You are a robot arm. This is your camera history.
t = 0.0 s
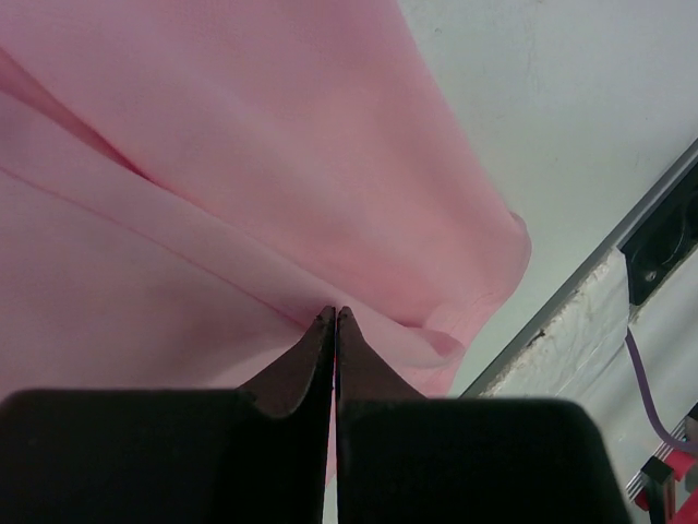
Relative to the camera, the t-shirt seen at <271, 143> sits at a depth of 13.9 cm.
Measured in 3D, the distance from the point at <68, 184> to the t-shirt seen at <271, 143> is 5.9 cm.
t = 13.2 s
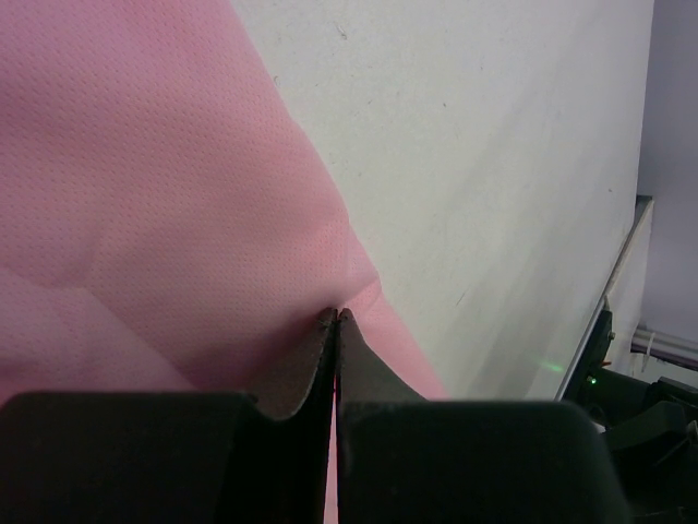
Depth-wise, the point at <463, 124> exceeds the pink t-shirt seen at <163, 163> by 9.7 cm.
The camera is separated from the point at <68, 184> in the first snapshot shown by 11.2 cm.
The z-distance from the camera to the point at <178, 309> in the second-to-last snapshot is 13.9 cm.
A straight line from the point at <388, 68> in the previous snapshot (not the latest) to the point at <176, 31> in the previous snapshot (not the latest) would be 7.2 cm long.
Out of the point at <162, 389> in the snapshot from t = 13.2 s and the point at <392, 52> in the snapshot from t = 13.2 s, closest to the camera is the point at <162, 389> in the snapshot from t = 13.2 s.
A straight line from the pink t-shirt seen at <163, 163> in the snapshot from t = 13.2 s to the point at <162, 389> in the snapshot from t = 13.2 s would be 5.4 cm long.
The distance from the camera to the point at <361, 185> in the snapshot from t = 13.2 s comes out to 14.8 cm.
